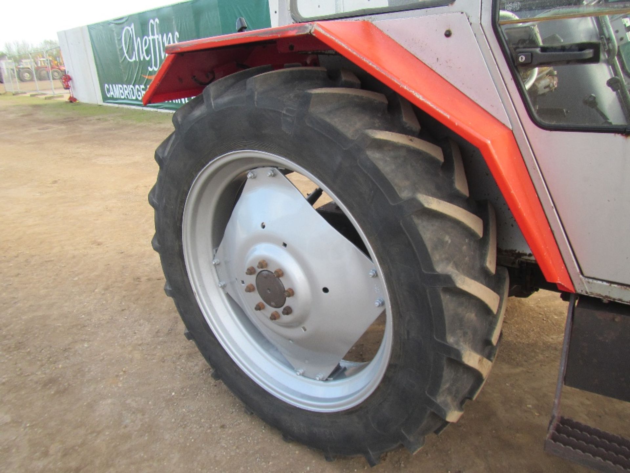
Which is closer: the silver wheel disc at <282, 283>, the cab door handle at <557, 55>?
The cab door handle
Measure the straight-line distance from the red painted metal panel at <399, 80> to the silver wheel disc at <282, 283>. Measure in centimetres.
89.6 cm
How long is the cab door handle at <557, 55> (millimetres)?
248 mm
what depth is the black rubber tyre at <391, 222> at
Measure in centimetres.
210.2 cm
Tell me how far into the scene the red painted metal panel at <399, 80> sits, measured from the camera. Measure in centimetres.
203.2 cm
